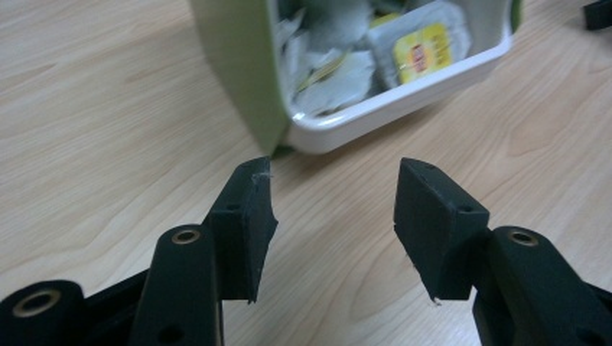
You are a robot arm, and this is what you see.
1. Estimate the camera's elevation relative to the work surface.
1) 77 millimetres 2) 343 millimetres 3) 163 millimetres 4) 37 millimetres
3)
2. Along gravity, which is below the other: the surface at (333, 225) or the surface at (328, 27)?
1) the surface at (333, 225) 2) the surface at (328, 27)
1)
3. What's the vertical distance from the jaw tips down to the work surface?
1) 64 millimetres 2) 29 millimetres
1)
